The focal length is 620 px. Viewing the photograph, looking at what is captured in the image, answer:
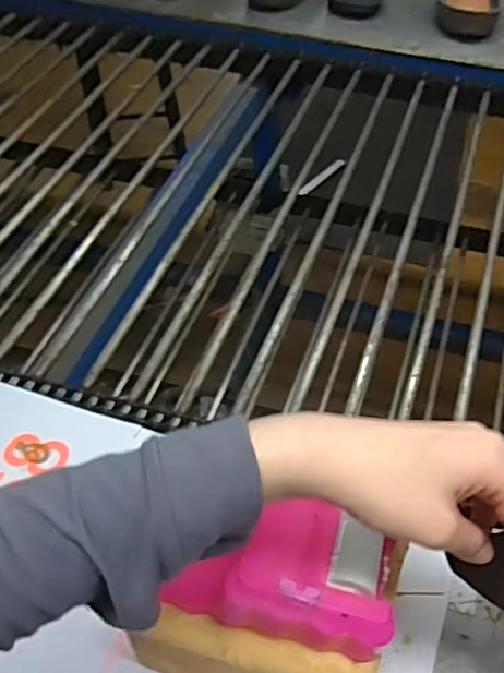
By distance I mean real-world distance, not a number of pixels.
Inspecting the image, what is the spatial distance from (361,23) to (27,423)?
0.94 meters

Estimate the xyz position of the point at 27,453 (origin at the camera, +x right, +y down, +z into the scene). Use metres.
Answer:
(-0.215, 0.116, 0.613)

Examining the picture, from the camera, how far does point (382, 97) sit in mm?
1071

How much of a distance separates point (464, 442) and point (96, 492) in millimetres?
163

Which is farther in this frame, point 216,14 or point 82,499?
point 216,14

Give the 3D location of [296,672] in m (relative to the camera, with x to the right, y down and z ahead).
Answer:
(0.027, 0.214, 0.369)

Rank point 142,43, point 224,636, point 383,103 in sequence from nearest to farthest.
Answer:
point 224,636 → point 383,103 → point 142,43

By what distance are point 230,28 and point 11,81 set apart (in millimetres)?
389

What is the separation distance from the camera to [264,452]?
0.27 meters

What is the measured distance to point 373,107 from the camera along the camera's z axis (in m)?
1.06

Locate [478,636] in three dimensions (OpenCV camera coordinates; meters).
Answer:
(0.185, 0.245, 0.466)

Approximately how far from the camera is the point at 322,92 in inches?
43.09

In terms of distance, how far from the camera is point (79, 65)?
1.17 metres

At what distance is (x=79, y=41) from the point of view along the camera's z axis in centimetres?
120.6

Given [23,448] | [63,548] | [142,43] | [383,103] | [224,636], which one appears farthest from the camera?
[142,43]

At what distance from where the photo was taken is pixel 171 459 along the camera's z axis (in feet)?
0.89

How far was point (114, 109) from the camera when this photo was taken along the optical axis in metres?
1.10

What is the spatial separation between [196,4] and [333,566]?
3.832 ft

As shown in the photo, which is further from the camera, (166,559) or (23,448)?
(23,448)

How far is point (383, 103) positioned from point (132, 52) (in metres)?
0.45

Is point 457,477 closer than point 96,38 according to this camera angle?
Yes

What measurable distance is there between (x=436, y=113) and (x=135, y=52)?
0.53 m

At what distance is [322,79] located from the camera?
111.4cm
